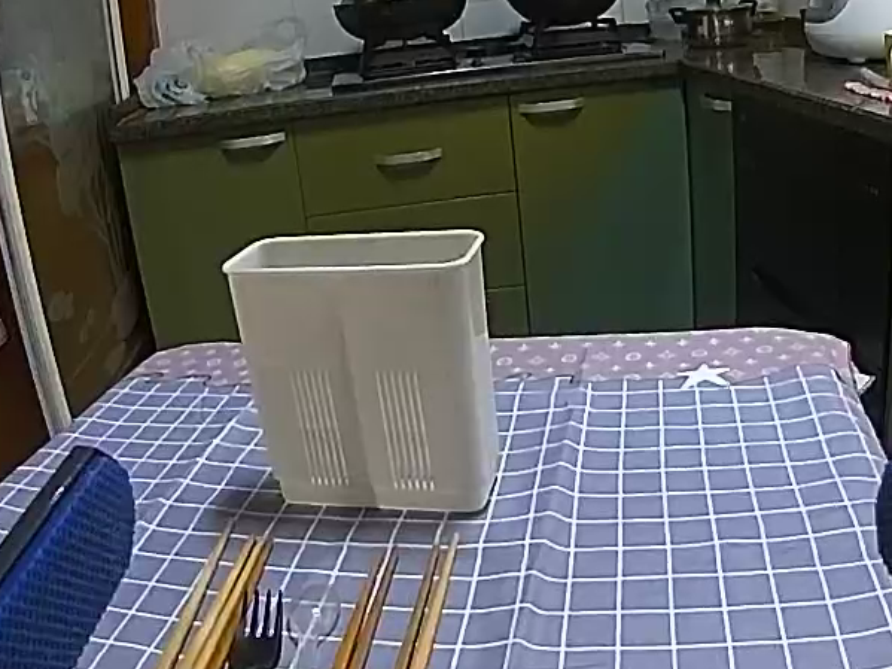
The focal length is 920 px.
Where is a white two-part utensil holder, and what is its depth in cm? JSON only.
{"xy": [365, 328], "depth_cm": 49.8}
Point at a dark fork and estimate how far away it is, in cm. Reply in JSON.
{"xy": [258, 644], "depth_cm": 41.3}
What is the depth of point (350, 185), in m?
1.995
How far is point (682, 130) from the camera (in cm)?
205.4
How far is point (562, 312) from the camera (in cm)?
214.3
